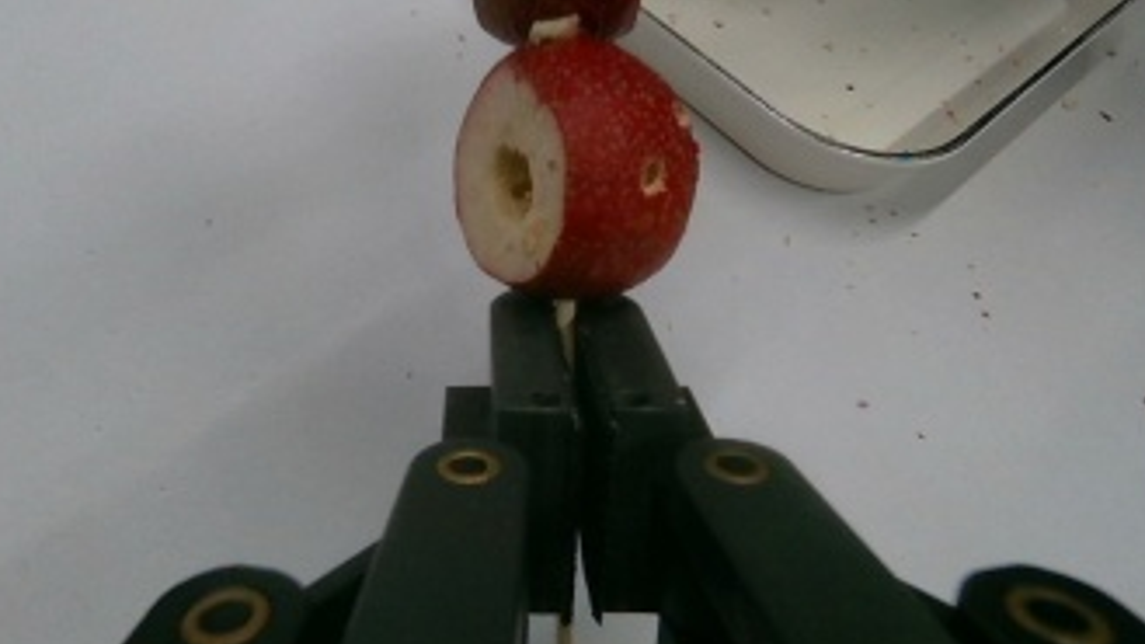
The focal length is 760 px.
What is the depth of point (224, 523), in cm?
11.8
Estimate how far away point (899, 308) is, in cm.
15.5
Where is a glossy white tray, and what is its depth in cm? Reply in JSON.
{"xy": [878, 15], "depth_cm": 20.3}
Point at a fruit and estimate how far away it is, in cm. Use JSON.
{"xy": [575, 147], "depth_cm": 6.9}
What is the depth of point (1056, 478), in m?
0.14
